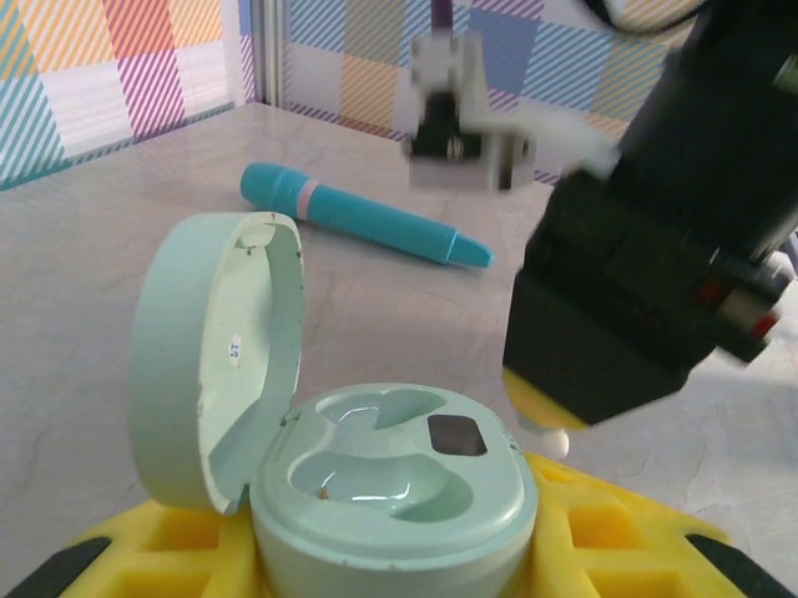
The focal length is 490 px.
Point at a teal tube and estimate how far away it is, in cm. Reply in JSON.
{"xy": [363, 223], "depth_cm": 42.6}
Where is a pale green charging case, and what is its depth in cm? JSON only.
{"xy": [388, 492], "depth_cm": 6.4}
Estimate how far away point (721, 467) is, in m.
0.291
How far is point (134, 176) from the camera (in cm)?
49.1
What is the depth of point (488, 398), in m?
0.313
